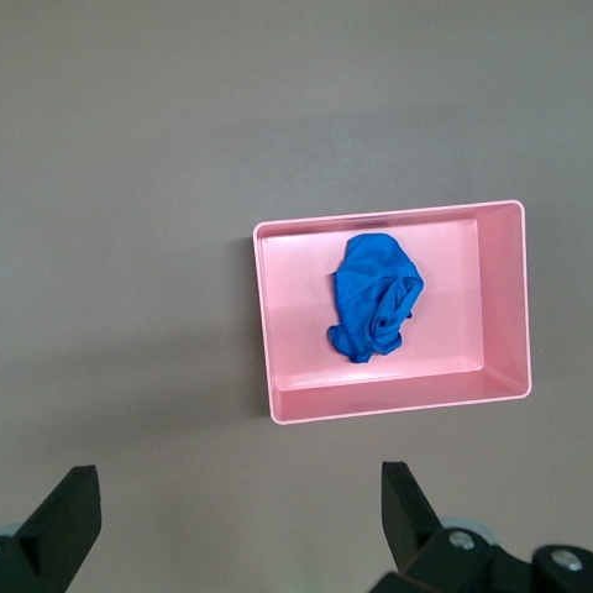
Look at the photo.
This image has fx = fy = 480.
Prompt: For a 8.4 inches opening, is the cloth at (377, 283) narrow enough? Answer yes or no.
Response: Yes.

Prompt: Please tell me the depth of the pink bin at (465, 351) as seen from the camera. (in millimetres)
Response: 672 millimetres.

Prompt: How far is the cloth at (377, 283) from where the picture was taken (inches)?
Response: 24.3 inches.

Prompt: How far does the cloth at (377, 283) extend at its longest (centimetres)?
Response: 17.1 centimetres.

